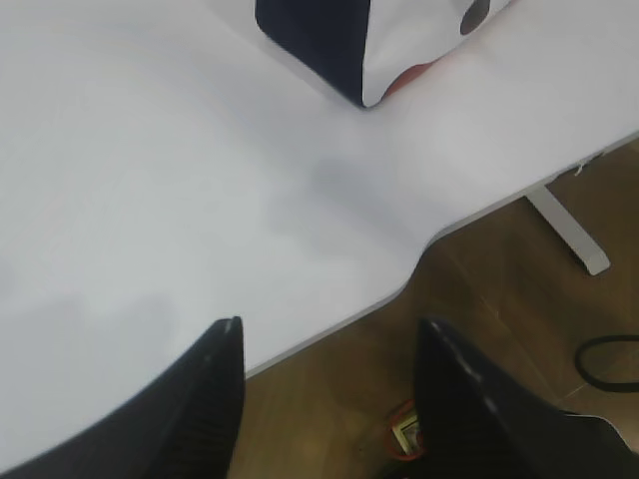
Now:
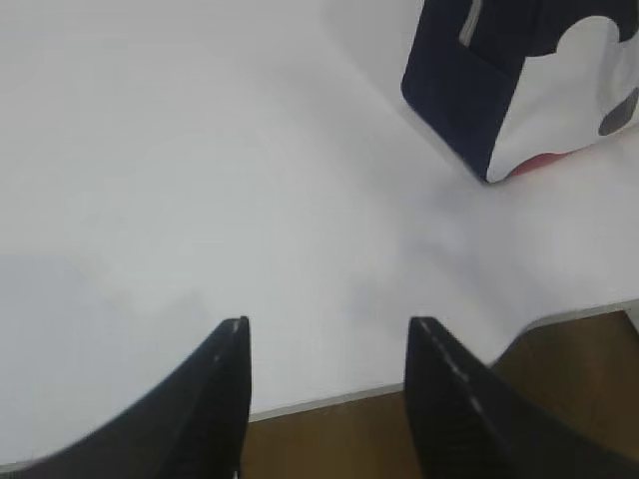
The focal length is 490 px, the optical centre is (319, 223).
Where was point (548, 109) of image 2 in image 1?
[407, 20]
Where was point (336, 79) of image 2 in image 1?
[184, 21]
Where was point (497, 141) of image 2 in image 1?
[365, 64]
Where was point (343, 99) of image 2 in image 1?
[197, 43]
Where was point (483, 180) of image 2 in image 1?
[360, 105]
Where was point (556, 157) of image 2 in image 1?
[425, 66]
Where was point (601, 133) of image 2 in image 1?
[463, 32]
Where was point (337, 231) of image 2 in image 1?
[224, 193]
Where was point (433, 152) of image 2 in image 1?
[305, 85]
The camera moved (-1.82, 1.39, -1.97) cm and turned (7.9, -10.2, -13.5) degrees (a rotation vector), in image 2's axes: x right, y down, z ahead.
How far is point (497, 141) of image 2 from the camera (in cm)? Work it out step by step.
Same point in image 1: (365, 64)
Lens distortion: small
Without the rotation = (365, 64) rotated by (-7.9, 10.2, 13.5) degrees = (481, 156)
Shift in x = 481 - 497 = -16 px
Pixels from centre = 481 - 319 = 162 px
Depth = (focal length * move right - pixels from centre * move ahead) / shift = (490 * (-1.82) - 162 * (-1.97)) / (-16) = (-891.8 - (-319.14)) / (-16) = -572.66 / (-16) = 35.8 cm
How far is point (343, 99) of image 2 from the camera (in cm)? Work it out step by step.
Same point in image 1: (197, 43)
Lens distortion: small
Without the rotation = (197, 43) rotated by (-7.9, 10.2, 13.5) degrees = (324, 107)
Shift in x = 324 - 343 = -19 px
Pixels from centre = 324 - 319 = 5 px
Depth = (focal length * move right - pixels from centre * move ahead) / shift = (490 * (-1.82) - 5 * (-1.97)) / (-19) = (-891.8 - (-9.85)) / (-19) = -881.95 / (-19) = 46.4 cm
